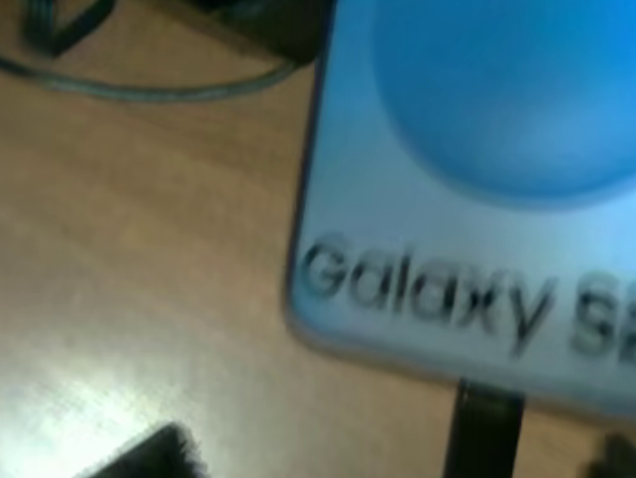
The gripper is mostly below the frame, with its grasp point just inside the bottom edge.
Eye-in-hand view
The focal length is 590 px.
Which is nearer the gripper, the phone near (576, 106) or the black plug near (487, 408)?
the black plug

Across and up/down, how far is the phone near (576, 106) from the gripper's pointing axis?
right 26 mm / up 54 mm

